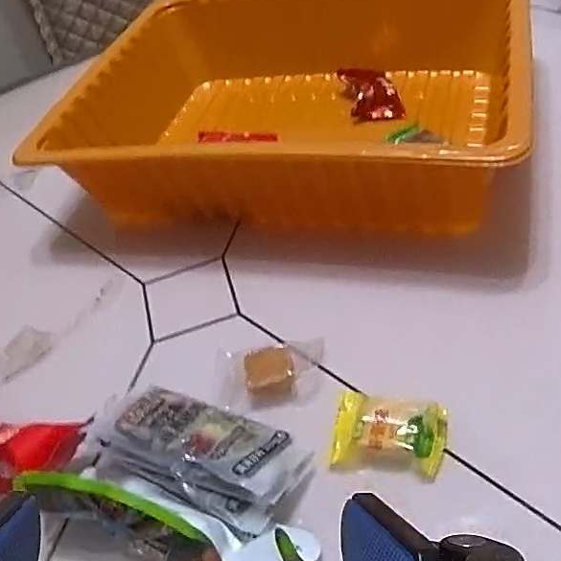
If you moved each item into the custom-cut foam slot meant for the other, which would refuse to go in, the orange tray @ (287, 194) or the yellow candy @ (387, 428)? The orange tray
If only the right half of the picture were kept, would the green packet @ (133, 516) be cropped out? Yes
Which way should the wrist camera pan, left or right, to push the yellow candy @ (387, 428) out of the image soonest? Left
If a line-scan sensor read this frame column by column starting from the right edge, which would it capture first, the green packet @ (133, 516) or the brown candy @ (268, 368)? The brown candy
Turn this photo 90° to the right: does the grey packet @ (206, 443) end up above or below the yellow candy @ (387, 428)? Above
